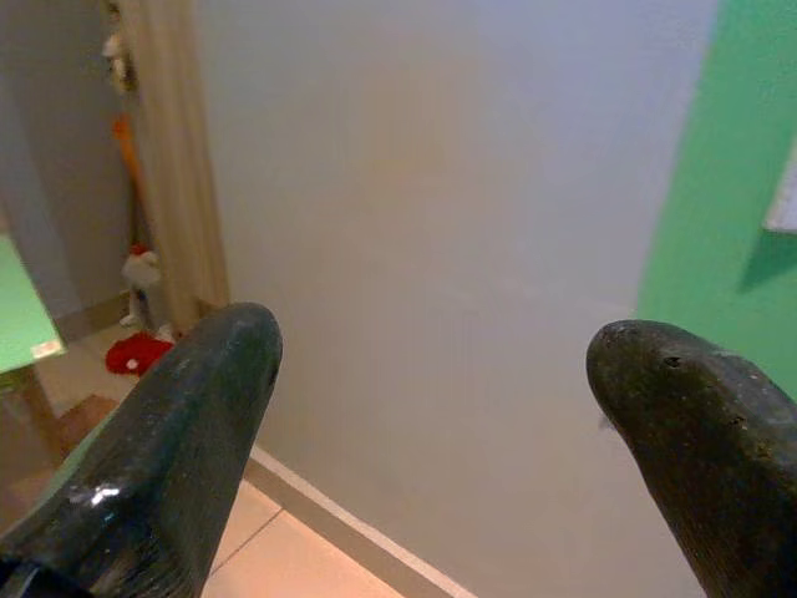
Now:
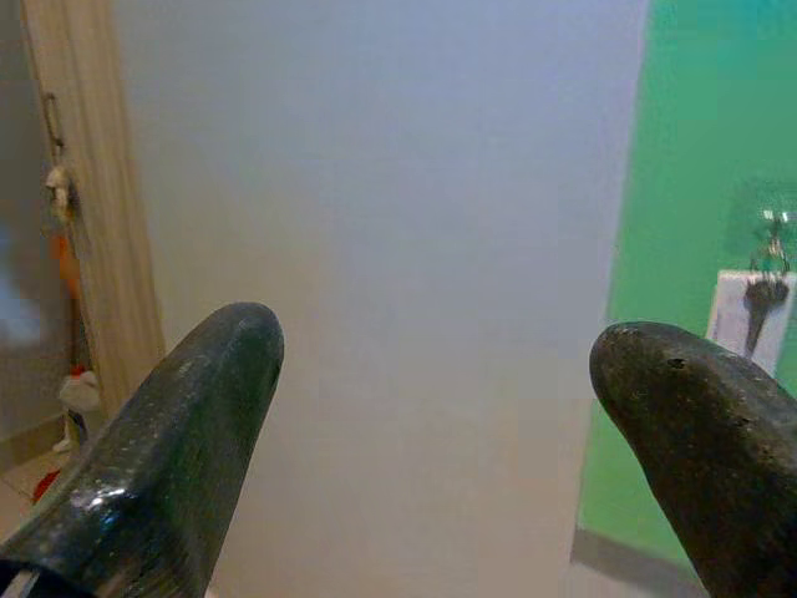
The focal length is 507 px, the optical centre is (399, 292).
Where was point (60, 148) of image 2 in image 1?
[116, 15]
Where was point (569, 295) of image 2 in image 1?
[631, 151]
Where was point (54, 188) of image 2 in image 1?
[111, 59]
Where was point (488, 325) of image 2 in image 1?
[542, 186]
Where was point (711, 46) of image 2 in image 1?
out of view
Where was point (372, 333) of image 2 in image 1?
[422, 196]
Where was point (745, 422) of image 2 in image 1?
on the gripper
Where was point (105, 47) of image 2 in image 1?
out of view
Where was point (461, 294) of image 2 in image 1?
[516, 152]
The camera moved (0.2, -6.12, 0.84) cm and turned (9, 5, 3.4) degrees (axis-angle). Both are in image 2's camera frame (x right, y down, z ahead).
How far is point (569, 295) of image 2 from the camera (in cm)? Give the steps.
Match in image 1: (631, 151)
Lens distortion: small
Without the rotation = (631, 151) rotated by (-9, -5, -3.4) degrees = (567, 226)
Shift in y = 226 - 295 = -69 px
Pixels from centre = 226 - 292 = -66 px
Depth = (focal length * move down - pixels from centre * move ahead) / shift = (507 * (-6.12) - (-66) * 0.84) / (-69) = (-3102.84 - (-55.44)) / (-69) = -3047.4 / (-69) = 44.2 cm
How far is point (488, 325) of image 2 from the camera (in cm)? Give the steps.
Match in image 1: (542, 186)
Lens distortion: small
Without the rotation = (542, 186) rotated by (-9, -5, -3.4) degrees = (489, 262)
Shift in y = 262 - 325 = -63 px
Pixels from centre = 262 - 292 = -30 px
Depth = (focal length * move down - pixels from centre * move ahead) / shift = (507 * (-6.12) - (-30) * 0.84) / (-63) = (-3102.84 - (-25.2)) / (-63) = -3077.64 / (-63) = 48.9 cm
